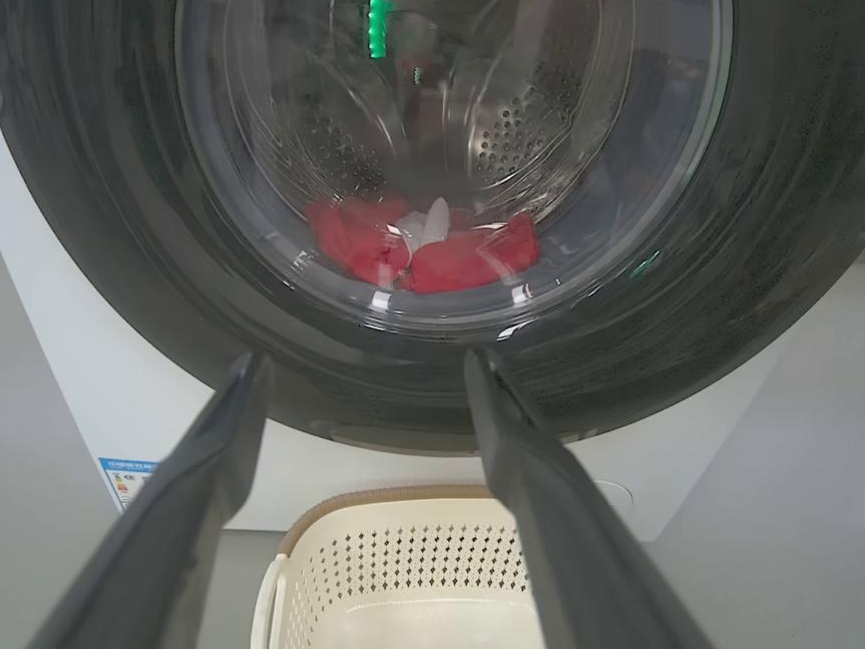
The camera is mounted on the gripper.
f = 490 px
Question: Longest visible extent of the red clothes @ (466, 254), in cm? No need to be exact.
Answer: 11 centimetres

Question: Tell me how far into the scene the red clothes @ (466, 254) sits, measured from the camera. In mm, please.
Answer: 386 millimetres

